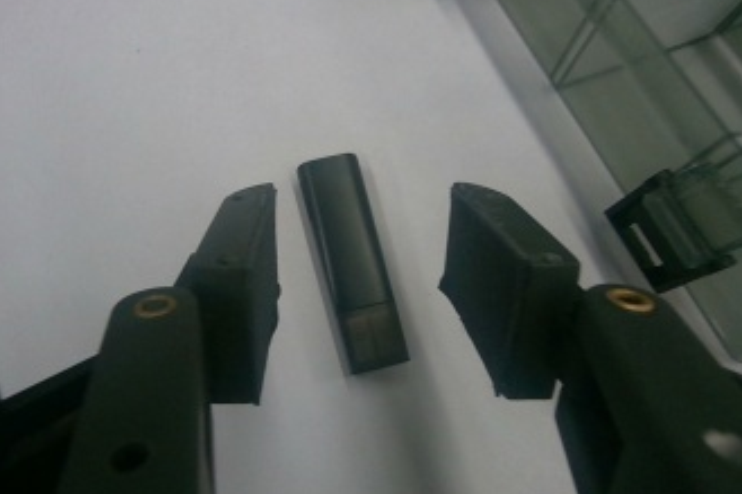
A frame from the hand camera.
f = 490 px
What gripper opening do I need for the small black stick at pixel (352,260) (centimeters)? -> 1.6cm.
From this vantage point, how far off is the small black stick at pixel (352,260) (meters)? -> 0.132m.
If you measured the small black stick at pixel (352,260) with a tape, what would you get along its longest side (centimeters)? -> 6.0cm.
